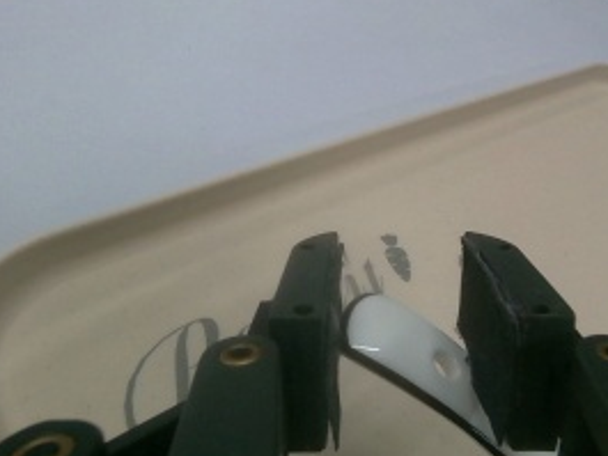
**The spot at pixel (404, 232) closer than 4 inches to the lens? Return a boolean.**
False

**Please report how much more distance separates the camera from the spot at pixel (604, 118) than from the spot at pixel (404, 296). Report lengths in inches. Roughly is fine.**
~5 inches

**Compute the depth of the spot at pixel (14, 115) in camera coordinates. Report lengths in inches. Roughly is fine.**
~7 inches

**distance camera the spot at pixel (19, 8)
Report lengths in inches. Roughly is fine.**
~8 inches

**depth from camera for the spot at pixel (260, 237)
Report lengths in inches. Roughly is fine.**
~6 inches

